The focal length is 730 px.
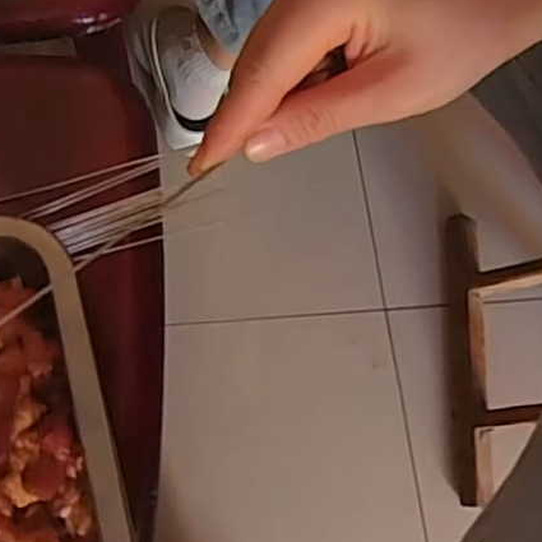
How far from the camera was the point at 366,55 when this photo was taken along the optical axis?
0.269 meters

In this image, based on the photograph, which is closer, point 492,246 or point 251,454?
point 251,454

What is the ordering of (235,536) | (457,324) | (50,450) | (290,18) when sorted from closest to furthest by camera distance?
1. (290,18)
2. (50,450)
3. (235,536)
4. (457,324)

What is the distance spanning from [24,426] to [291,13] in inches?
8.14

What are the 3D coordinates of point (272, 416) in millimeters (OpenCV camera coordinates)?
(0, 156, 815)

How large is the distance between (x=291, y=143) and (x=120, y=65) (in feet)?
1.097

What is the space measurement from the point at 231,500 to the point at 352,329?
227mm

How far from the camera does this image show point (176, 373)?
2.645 feet

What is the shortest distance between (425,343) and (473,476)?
0.477 feet

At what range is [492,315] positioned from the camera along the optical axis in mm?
882

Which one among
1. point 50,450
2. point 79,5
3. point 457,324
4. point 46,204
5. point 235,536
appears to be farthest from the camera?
point 457,324

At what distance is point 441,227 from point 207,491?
15.40 inches

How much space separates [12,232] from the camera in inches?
13.56

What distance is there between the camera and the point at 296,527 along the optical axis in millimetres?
768

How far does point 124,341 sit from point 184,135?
370mm

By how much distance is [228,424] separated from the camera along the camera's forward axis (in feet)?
2.637

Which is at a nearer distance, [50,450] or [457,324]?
[50,450]

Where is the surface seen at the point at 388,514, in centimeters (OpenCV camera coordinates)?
(11.7, 24.4, 78.0)

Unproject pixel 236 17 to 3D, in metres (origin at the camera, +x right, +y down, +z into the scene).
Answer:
(-0.036, -0.265, 0.743)

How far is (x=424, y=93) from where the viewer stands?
0.881ft

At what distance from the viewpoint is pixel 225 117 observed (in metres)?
0.264

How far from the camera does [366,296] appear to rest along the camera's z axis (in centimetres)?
85.8

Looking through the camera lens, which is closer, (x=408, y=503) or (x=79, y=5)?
(x=79, y=5)
